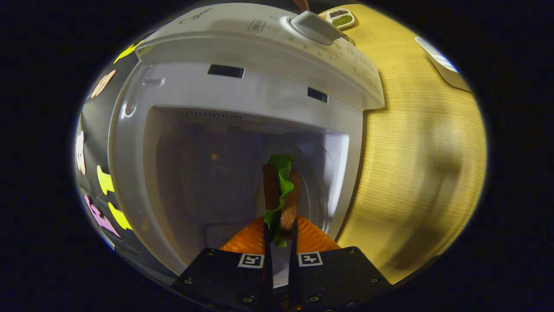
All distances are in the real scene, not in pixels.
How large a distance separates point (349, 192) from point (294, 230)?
8.6 centimetres

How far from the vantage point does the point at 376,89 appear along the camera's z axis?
3.74 inches

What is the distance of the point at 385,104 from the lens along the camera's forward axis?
12.0cm

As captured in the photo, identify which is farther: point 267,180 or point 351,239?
point 351,239

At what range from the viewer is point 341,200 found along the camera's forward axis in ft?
0.45

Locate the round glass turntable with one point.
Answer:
(320, 191)

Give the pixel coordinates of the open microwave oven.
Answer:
(242, 82)

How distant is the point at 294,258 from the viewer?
62 mm

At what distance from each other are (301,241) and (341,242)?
14.9 cm

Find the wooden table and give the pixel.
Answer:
(424,143)

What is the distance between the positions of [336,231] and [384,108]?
0.634 ft

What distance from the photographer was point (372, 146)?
14.5cm

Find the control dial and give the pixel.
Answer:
(312, 21)

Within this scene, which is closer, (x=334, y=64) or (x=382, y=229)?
(x=334, y=64)

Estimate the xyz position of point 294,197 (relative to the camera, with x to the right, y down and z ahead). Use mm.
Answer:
(15, 39, 119)

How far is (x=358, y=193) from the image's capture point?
161 millimetres

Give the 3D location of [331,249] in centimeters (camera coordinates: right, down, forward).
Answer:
(3.6, 6.9, 6.9)

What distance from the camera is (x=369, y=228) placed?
0.14 metres

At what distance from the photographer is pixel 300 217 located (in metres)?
0.12

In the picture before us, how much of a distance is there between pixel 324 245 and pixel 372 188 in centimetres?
11.5

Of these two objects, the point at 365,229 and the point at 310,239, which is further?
the point at 365,229
